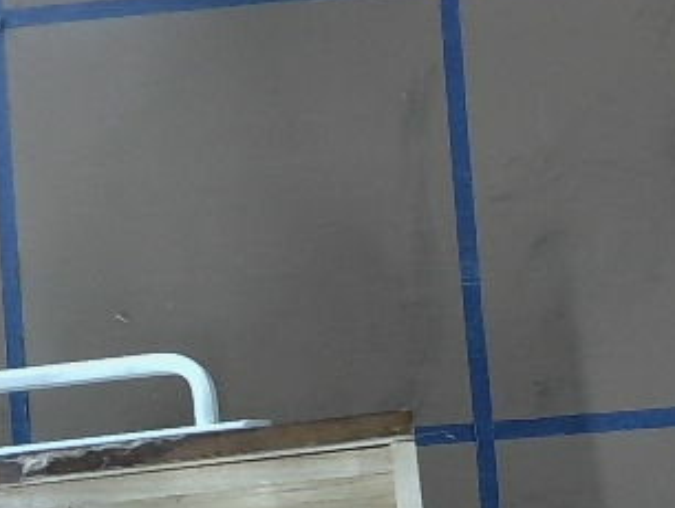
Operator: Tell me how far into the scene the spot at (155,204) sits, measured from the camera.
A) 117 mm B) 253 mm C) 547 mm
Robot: C) 547 mm
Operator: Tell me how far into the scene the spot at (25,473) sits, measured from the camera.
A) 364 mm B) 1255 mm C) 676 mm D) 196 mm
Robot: A) 364 mm
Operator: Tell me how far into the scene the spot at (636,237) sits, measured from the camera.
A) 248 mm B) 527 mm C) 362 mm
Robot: B) 527 mm
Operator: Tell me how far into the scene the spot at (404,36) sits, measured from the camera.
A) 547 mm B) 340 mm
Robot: A) 547 mm
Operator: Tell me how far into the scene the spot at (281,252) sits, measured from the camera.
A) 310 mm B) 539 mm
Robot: B) 539 mm
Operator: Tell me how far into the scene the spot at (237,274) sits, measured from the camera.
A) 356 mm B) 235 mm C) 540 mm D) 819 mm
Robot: C) 540 mm
